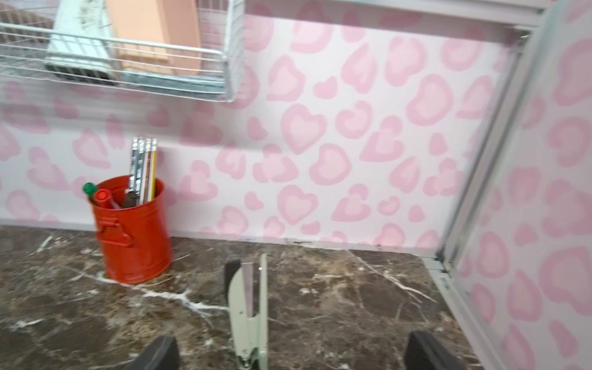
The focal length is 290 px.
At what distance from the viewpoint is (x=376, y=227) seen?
0.55m

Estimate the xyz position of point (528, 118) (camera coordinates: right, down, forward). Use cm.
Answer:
(33.7, -8.9, 43.0)

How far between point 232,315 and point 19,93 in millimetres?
458

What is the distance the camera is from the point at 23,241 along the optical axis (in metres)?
0.45

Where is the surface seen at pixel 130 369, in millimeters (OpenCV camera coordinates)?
(-47, 49, 80)

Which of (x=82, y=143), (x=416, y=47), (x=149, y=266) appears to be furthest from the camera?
(x=82, y=143)

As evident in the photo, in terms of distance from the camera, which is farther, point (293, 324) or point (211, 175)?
point (211, 175)

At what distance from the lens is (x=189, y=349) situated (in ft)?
1.07

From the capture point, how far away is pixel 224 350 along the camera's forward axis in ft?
1.09

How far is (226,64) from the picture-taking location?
0.862ft

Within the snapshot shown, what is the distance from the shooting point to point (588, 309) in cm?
33.9

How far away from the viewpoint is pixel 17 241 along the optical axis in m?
0.45

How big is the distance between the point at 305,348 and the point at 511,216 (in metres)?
0.36

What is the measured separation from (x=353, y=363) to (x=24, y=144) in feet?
1.95

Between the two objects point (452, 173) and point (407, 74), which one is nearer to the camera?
point (407, 74)

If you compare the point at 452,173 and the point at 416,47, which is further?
the point at 452,173

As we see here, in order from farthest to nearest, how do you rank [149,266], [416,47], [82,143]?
[82,143] → [416,47] → [149,266]

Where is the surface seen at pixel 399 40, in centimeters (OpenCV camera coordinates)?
(14.8, -19.4, 42.3)

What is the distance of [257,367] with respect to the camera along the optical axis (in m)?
0.32

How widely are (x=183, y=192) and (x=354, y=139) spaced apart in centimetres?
31.1

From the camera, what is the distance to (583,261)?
0.35m

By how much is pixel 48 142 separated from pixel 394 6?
56.4 cm

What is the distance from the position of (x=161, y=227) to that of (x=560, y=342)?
0.53 meters
